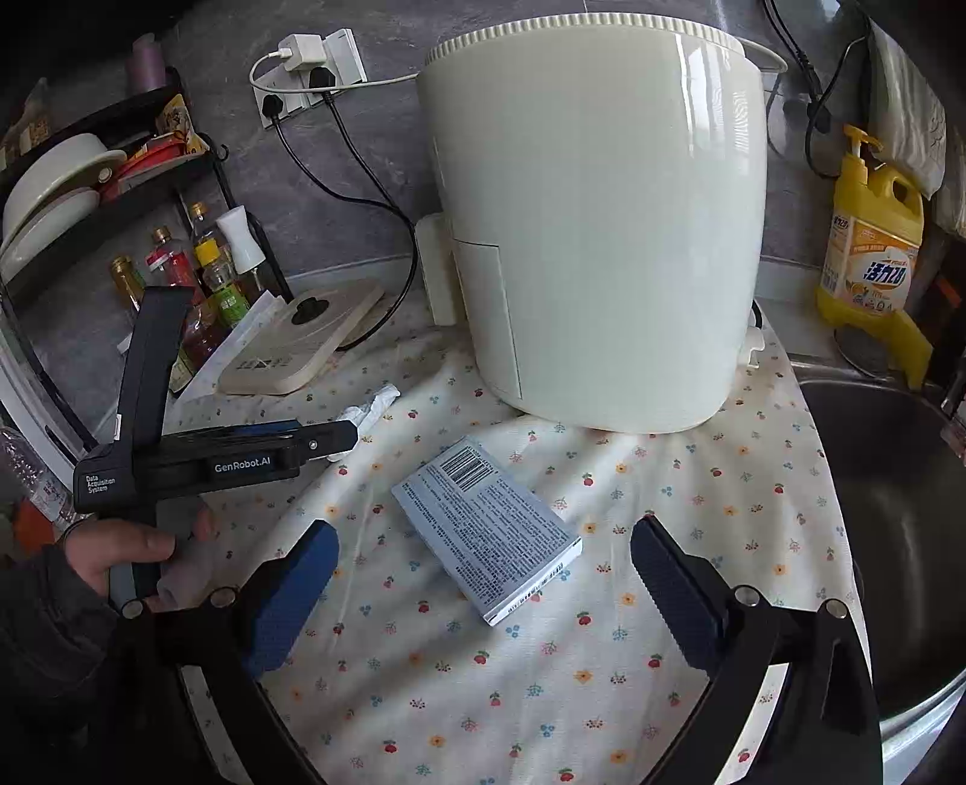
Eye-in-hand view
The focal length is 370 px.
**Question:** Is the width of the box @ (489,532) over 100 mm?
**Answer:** no

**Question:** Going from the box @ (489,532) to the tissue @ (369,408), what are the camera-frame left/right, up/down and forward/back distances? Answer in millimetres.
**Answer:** 86 left, 66 up, 73 forward

